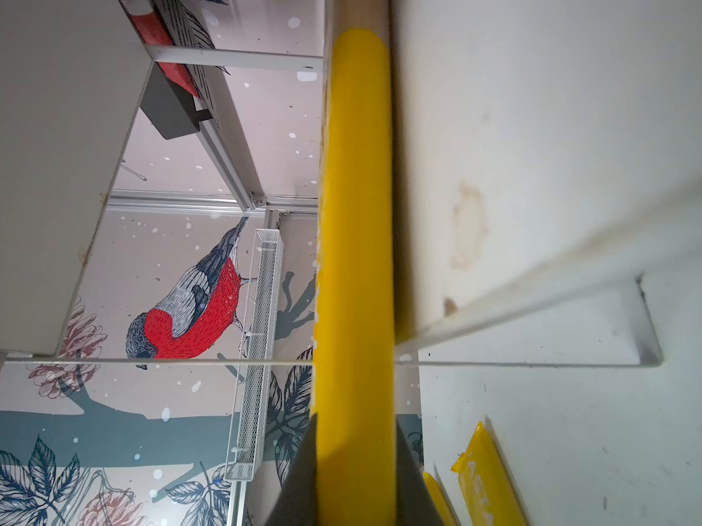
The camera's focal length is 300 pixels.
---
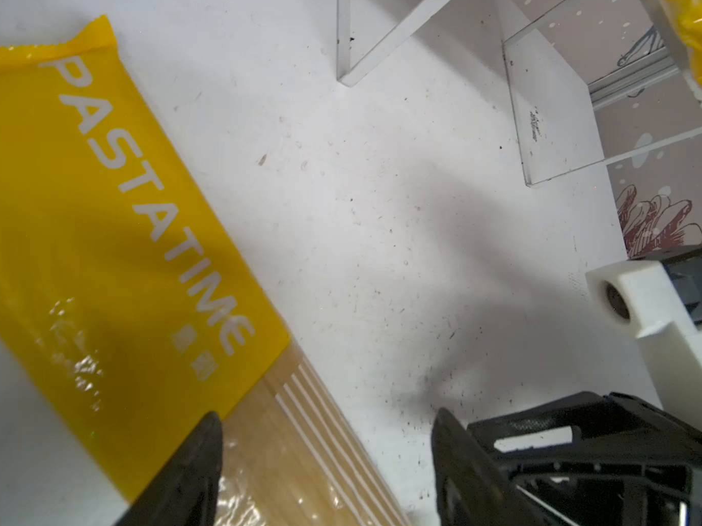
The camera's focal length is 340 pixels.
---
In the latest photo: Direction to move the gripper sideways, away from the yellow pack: right.
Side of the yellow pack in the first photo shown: right.
